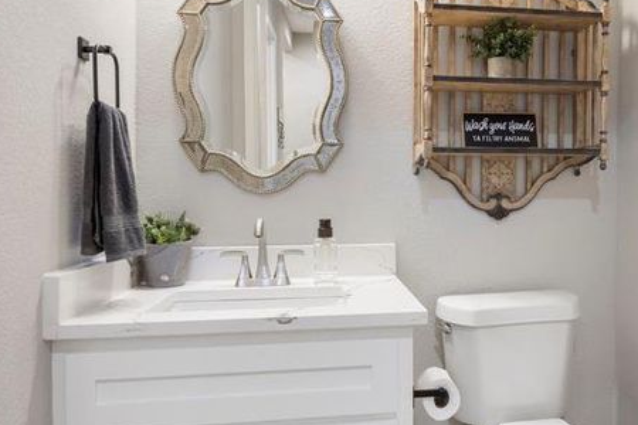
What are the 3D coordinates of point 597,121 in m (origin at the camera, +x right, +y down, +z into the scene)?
(0.91, -0.30, 1.96)

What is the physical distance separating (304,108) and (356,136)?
0.62ft

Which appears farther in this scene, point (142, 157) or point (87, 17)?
point (142, 157)

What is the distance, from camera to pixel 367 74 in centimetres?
208

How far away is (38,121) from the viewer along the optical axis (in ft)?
4.58

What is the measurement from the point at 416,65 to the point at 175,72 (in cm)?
76

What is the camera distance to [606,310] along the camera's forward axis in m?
2.12

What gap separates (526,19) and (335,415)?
1.33 metres

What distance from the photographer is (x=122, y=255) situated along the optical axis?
1.60 metres

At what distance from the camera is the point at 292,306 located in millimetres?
1811

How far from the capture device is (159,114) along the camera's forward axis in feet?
6.83

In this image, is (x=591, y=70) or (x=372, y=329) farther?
(x=591, y=70)

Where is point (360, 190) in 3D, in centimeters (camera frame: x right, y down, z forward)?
(15, -7, 208)

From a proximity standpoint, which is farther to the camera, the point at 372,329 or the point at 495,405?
the point at 495,405

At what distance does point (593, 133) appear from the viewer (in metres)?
1.98

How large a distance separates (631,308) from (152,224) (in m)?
1.56

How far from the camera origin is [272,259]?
206 centimetres

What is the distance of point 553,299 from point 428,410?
558 mm

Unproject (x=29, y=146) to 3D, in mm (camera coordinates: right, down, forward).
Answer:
(-560, -132, 1354)

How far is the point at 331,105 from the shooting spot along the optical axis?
204cm

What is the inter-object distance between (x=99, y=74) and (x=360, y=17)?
0.81 m
